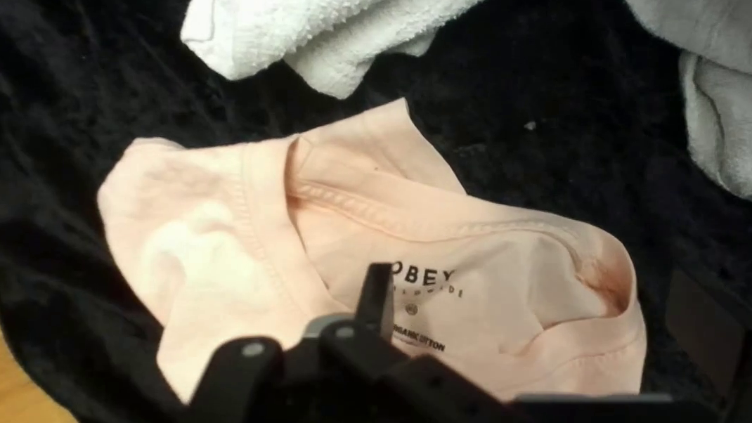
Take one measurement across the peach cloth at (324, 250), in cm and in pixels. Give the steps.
Physical size ≈ 21.5 cm
Edge pixels: (111, 252), (624, 248)
Size in the image = √((624 − 111)² + (252 − 248)²) = 513 px
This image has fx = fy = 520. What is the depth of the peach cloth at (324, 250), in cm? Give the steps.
Depth = focal length × physical size ÷ size in the image = 520 × 21.5 ÷ 513 = 21.8 cm
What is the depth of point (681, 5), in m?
0.219
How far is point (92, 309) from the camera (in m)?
0.234
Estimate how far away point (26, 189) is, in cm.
23.7
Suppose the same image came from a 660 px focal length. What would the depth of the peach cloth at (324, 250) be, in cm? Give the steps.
Depth = focal length × physical size ÷ size in the image = 660 × 21.5 ÷ 513 = 27.7 cm
